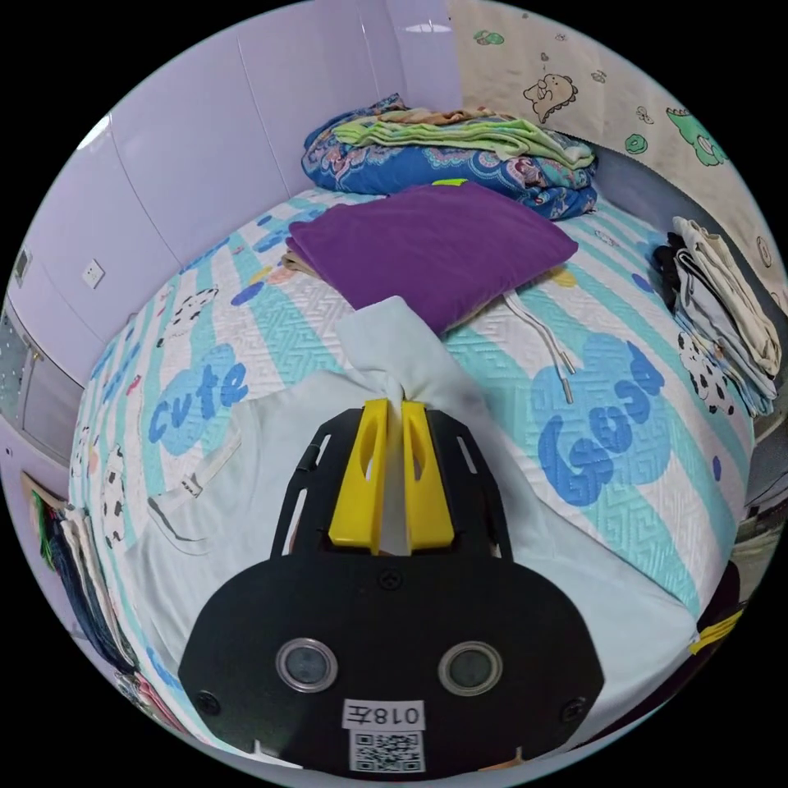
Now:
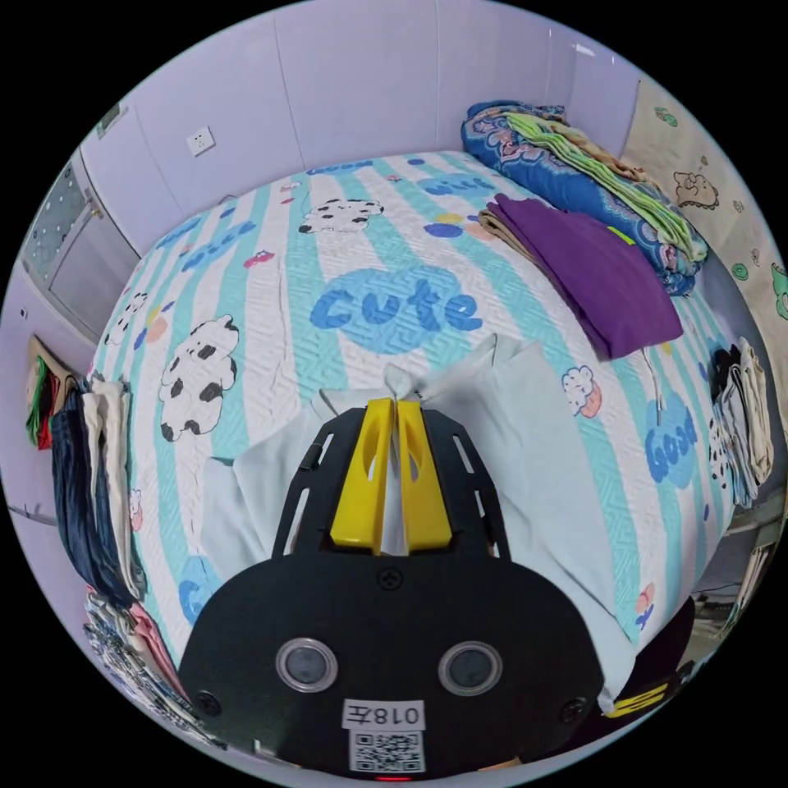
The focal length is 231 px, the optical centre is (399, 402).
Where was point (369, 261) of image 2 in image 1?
[186, 361]
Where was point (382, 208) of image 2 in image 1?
[216, 292]
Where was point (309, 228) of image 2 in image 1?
[162, 340]
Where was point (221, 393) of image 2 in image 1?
[121, 509]
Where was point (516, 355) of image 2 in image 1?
[270, 415]
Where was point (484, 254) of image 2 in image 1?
[272, 302]
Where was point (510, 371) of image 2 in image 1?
[261, 438]
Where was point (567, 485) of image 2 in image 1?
hidden
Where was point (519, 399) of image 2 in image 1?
[270, 469]
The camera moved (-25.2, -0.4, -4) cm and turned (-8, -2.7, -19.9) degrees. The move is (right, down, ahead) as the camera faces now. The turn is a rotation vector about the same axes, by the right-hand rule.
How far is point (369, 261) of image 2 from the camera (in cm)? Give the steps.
In image 1: (186, 361)
Lens distortion: too large to triangulate
Depth by eye ≈ 32.1 cm
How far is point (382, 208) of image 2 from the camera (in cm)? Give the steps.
In image 1: (216, 292)
Lens distortion: too large to triangulate
Depth by eye ≈ 40.1 cm
